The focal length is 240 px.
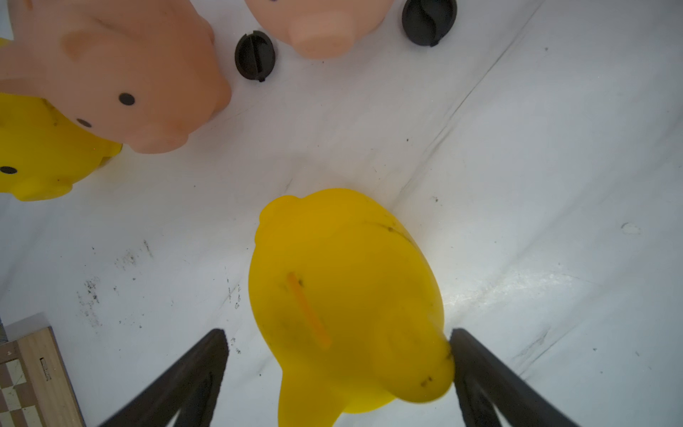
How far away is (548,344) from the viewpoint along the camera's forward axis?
0.171 metres

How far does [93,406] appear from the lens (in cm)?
28.9

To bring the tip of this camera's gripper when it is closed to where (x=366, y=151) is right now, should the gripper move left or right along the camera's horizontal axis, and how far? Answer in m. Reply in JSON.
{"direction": "right", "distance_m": 0.022}

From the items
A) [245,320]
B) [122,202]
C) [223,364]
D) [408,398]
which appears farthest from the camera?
[122,202]

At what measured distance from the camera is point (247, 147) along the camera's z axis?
8.21 inches

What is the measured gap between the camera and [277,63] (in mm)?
196

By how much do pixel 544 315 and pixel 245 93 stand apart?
281mm

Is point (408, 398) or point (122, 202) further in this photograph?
point (122, 202)

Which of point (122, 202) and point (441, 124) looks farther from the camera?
point (122, 202)

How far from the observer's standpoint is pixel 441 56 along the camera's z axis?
169 mm

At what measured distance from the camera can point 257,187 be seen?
8.26 inches

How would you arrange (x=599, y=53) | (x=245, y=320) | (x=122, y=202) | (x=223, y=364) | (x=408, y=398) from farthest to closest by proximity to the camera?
(x=122, y=202)
(x=245, y=320)
(x=599, y=53)
(x=223, y=364)
(x=408, y=398)

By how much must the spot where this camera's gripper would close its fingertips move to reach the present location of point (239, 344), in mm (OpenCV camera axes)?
(-96, 73, 136)

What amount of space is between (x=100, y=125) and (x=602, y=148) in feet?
1.038

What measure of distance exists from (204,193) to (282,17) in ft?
0.522

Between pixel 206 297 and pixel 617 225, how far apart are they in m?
0.330

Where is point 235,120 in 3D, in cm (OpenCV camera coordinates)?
(-9.0, -7.2, 20.9)

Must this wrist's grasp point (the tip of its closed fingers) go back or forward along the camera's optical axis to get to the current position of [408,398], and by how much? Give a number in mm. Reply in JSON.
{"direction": "back", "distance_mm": 24}

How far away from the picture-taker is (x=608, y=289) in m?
0.160

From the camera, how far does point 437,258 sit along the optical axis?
0.598 feet

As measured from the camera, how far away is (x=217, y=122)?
8.38 inches

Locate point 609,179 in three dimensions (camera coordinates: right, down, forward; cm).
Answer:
(17.5, -1.7, 15.4)

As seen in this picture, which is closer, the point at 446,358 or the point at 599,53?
the point at 446,358

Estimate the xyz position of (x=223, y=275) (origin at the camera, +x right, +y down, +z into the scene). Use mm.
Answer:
(-109, 60, 227)

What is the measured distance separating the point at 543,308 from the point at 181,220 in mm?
309

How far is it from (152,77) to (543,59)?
24.3 cm

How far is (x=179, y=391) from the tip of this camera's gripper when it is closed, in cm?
5.3
